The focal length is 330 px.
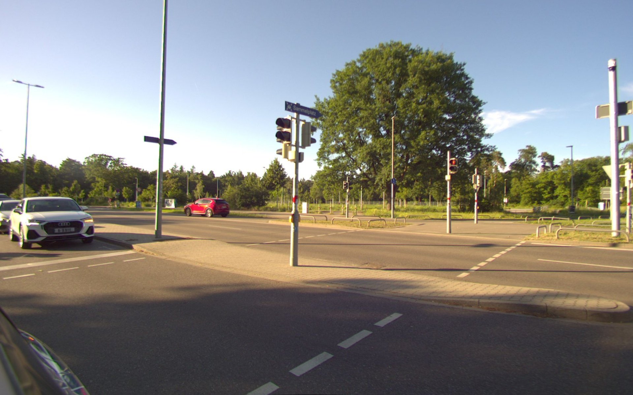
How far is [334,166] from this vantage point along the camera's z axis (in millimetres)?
43949

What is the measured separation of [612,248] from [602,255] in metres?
1.71

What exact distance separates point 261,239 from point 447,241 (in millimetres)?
6492

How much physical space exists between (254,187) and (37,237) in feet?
110

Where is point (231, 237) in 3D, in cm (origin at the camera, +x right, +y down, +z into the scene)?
(-310, 154, 1268)

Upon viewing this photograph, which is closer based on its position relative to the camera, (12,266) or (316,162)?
(12,266)

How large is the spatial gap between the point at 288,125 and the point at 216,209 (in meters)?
21.5

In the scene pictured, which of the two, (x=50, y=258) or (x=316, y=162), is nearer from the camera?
(x=50, y=258)

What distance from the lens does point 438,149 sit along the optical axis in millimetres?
43144

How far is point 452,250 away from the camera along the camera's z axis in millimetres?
9183

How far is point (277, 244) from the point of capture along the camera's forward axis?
35.3 feet

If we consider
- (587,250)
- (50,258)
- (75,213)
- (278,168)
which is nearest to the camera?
(50,258)

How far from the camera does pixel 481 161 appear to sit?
3653cm

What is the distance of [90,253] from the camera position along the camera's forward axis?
8737 millimetres

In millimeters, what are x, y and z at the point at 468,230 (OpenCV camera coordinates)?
(7406, 1558, 15478)

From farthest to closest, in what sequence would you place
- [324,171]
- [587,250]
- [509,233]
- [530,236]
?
[324,171] → [509,233] → [530,236] → [587,250]

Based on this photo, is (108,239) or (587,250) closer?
(587,250)

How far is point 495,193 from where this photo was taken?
39.2m

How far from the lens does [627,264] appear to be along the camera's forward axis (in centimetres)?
688

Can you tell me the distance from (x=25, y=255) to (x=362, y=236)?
34.5ft

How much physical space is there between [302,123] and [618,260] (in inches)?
307

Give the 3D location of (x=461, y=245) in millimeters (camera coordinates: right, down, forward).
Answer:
(4693, 1495, 10329)

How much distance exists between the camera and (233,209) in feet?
91.7
